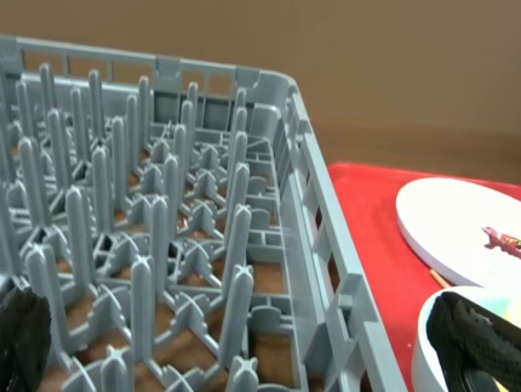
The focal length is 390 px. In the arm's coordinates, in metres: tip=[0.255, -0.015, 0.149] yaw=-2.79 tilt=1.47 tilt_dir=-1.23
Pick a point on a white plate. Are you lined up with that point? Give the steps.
White plate: pixel (447, 205)
Where the gripper would land if lowered straight down: below the image
Offset right in the image ~ 0.255 m
Offset up in the image ~ 0.294 m
Image right, in the arm's axes = (cos(yaw), sin(yaw)) = (cos(-2.79), sin(-2.79)) = (-0.939, -0.344)
Image up, in the arm's axes = (-sin(yaw), cos(yaw)) = (0.344, -0.939)
Move = offset right * image right + offset up * image up = 0.255 * (-0.939, -0.344) + 0.294 * (0.344, -0.939) = (-0.138, -0.364) m
New position = tip + move = (0.255, -0.015) + (-0.138, -0.364) = (0.117, -0.379) m
Length of the move = sqrt((-0.138)**2 + (-0.364)**2) = 0.389 m
Lined up (within 0.02 m)? 0.389 >= 0.02, so no
